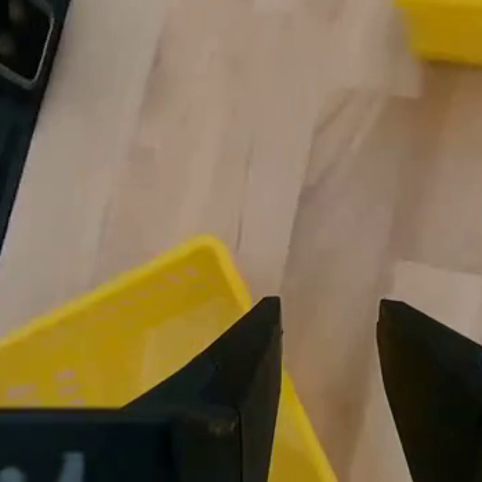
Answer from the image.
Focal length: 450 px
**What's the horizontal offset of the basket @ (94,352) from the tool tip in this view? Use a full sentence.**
I need to move sideways to line up with the basket @ (94,352), and the move is 10.2 centimetres left.

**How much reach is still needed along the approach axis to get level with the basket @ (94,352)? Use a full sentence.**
The forward distance from the fingertips along the gripper's pointing direction to the basket @ (94,352) is 7.8 centimetres.

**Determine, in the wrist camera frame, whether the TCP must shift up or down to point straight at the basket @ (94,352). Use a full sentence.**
Going by the hand-eye camera, the hand must shift toward the basket @ (94,352) down.

